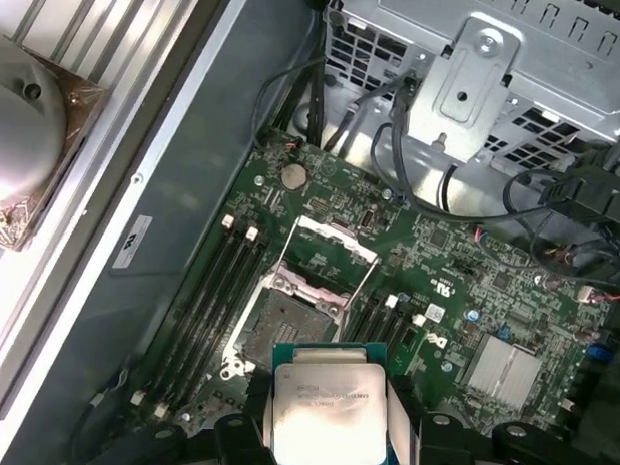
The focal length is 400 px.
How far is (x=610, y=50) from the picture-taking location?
0.236m

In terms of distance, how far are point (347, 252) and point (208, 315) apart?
0.118 m

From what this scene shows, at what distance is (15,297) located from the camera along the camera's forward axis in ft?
1.105

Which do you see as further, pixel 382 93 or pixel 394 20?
pixel 382 93

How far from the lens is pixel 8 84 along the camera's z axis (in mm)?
300

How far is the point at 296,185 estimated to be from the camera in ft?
1.017

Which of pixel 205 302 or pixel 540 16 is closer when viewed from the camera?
pixel 540 16

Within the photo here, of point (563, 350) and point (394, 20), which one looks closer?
point (394, 20)

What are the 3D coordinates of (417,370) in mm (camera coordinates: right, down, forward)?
(82, 106, 304)

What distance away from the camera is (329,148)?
12.96 inches

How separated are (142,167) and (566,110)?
0.786 ft

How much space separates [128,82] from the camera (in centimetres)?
34.8

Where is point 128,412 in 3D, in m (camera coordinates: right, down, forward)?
(-0.141, 0.140, 0.304)

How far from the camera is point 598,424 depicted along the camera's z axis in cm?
27.2

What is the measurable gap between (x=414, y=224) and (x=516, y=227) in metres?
0.087

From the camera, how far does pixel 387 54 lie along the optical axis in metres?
0.265

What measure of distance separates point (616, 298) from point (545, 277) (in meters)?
0.053

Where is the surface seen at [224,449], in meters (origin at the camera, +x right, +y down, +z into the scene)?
(-0.021, 0.053, 0.096)

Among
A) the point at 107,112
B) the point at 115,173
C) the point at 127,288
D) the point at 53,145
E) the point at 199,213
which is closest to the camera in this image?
the point at 115,173

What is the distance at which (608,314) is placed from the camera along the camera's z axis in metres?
0.305

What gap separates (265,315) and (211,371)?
6.1 cm

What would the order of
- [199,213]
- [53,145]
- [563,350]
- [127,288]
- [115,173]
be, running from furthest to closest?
[53,145] > [563,350] > [199,213] > [127,288] > [115,173]

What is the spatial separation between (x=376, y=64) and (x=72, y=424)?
1.025 feet
